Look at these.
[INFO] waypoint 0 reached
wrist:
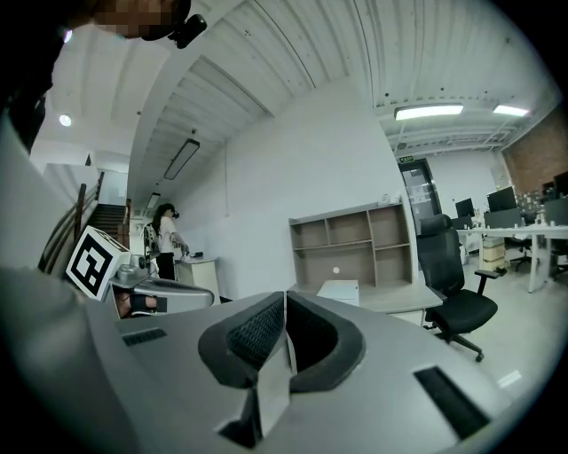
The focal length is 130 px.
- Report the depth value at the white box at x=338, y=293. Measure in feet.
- 2.4ft
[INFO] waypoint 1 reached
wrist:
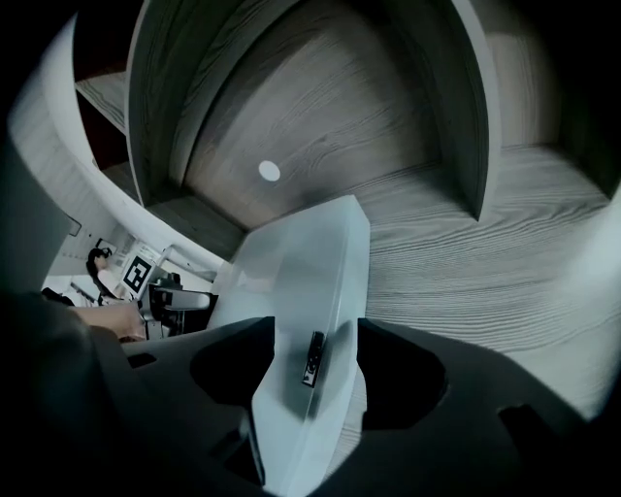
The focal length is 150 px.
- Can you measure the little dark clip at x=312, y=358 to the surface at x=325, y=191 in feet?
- 0.9ft
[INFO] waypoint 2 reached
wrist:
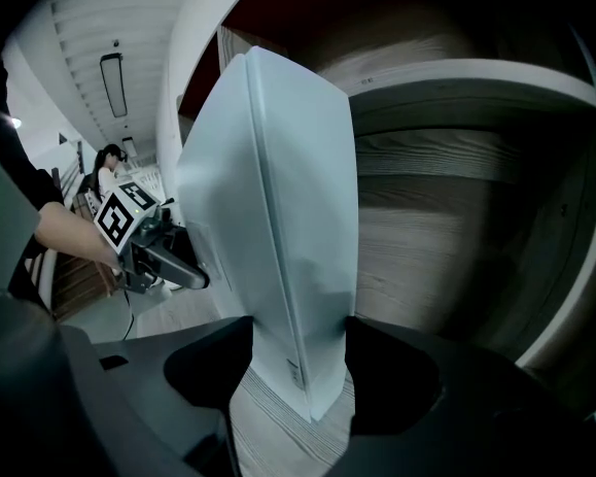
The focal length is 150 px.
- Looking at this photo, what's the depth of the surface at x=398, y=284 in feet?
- 0.8ft
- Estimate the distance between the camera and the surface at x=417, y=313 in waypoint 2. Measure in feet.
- 0.7ft
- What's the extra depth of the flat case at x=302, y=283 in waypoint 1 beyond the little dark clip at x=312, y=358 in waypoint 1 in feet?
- 0.1ft
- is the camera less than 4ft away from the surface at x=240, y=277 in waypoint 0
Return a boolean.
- False
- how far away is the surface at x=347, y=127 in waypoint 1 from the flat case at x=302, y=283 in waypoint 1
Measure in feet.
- 0.7ft
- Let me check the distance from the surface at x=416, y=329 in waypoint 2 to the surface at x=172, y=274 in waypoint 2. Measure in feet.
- 1.3ft
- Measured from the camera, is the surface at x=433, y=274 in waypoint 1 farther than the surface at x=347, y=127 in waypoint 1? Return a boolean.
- False
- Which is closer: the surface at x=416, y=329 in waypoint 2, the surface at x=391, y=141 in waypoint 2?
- The surface at x=391, y=141 in waypoint 2
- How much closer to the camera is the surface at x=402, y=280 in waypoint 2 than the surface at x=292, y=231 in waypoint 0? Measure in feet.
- 3.1ft
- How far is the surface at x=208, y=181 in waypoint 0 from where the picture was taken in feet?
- 7.2ft
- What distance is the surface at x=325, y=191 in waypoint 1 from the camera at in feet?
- 1.0ft
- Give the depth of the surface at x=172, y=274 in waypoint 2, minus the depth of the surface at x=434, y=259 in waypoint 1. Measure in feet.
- 0.1ft
